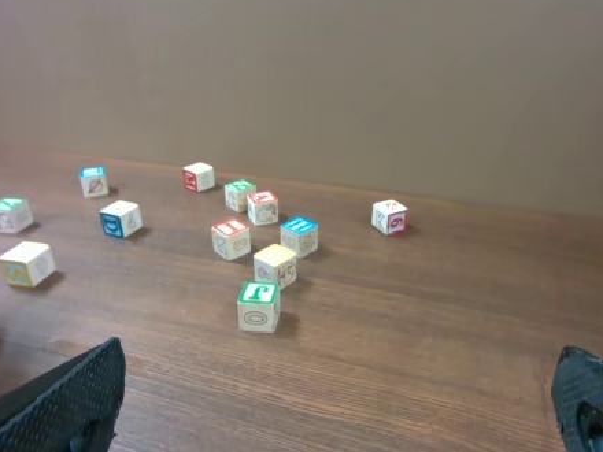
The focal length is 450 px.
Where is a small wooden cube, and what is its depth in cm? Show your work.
Location: (29, 260)
Edge pixels: (20, 243), (35, 286)
Size in the image = √((35 - 20)² + (286 - 243)²) = 46 px
Actual size ≈ 4.4 cm
Depth = focal length × actual size / size in the image = 450 × 4.4 / 46 = 43.0 cm
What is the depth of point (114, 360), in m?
0.091
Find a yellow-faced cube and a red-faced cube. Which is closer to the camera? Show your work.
Yellow-faced cube: pixel (276, 259), depth ≈ 41.5 cm
Red-faced cube: pixel (388, 211), depth ≈ 51.7 cm
Compare the depths: 41.5 < 51.7
Closer to the camera: yellow-faced cube
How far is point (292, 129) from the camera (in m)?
0.635
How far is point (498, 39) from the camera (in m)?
0.523
